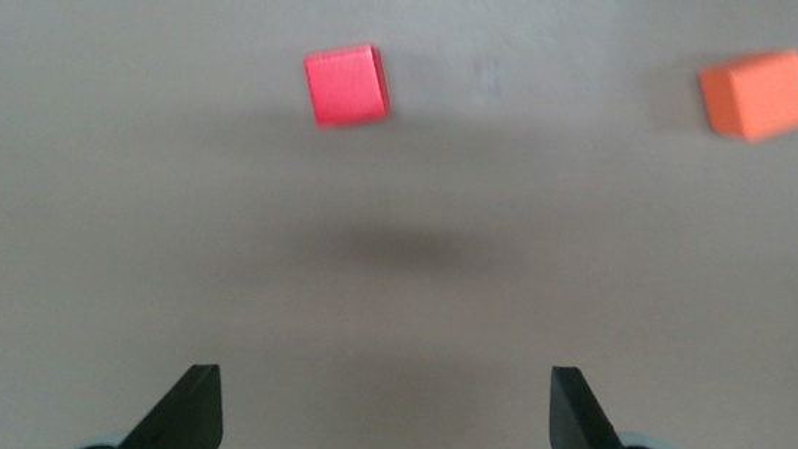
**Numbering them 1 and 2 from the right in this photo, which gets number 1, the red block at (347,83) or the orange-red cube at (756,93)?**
The orange-red cube

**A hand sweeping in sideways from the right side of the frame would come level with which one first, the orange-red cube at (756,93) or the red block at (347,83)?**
The orange-red cube

